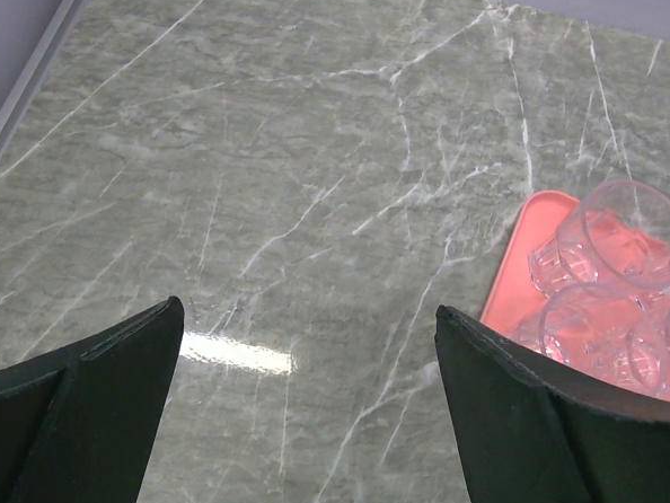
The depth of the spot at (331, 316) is 35.7 cm.
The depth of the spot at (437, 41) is 48.4 cm.
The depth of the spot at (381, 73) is 45.7 cm.
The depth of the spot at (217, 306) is 34.8 cm.
